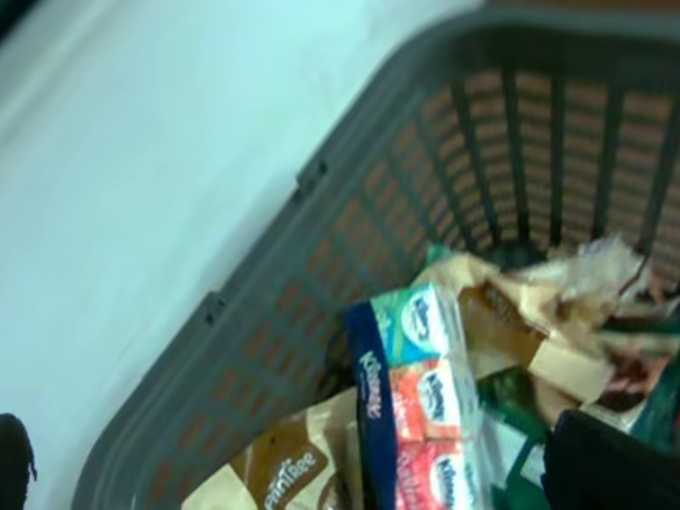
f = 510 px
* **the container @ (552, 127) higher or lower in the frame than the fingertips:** Higher.
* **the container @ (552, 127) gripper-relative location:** Right by 7.0 inches, then up by 0.0 inches, then forward by 11.6 inches.
